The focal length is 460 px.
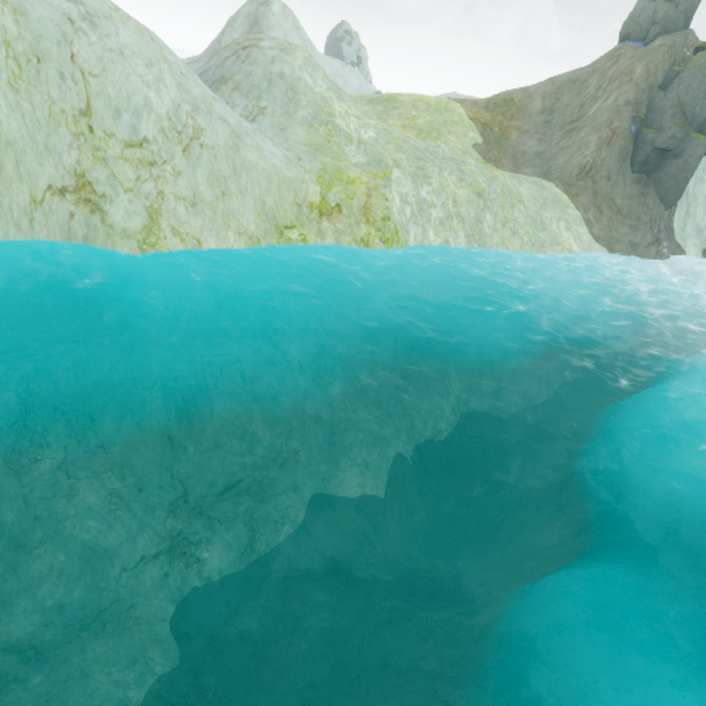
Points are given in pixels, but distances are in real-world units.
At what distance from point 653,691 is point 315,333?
52.6 ft

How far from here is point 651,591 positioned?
11115 mm

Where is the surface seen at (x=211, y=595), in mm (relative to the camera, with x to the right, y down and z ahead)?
(-4704, 8087, 14577)

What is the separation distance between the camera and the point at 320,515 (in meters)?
16.1

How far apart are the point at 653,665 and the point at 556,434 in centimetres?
1461

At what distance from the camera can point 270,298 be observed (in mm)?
19830

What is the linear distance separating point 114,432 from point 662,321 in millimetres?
38512

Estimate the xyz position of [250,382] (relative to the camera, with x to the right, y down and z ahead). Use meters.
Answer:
(-4.05, 1.23, 17.85)

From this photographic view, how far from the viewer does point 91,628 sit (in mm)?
12437

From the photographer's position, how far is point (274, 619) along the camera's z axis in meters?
13.4

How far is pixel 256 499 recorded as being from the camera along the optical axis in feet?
51.6

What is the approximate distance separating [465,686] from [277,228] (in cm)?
1934

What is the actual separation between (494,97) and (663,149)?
1596 cm

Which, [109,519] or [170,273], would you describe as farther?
[170,273]

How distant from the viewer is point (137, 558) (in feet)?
45.9

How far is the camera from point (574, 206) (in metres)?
35.1

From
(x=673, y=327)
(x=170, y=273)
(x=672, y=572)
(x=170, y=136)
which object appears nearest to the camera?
(x=672, y=572)

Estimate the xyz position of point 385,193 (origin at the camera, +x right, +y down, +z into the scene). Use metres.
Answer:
(1.79, -8.71, 25.93)

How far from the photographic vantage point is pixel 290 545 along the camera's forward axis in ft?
49.2

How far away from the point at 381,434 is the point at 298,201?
1227 cm

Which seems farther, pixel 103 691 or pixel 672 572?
pixel 672 572

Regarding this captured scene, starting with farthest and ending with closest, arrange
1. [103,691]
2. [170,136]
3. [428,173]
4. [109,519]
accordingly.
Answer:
[428,173]
[170,136]
[109,519]
[103,691]

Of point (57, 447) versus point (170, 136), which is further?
point (170, 136)
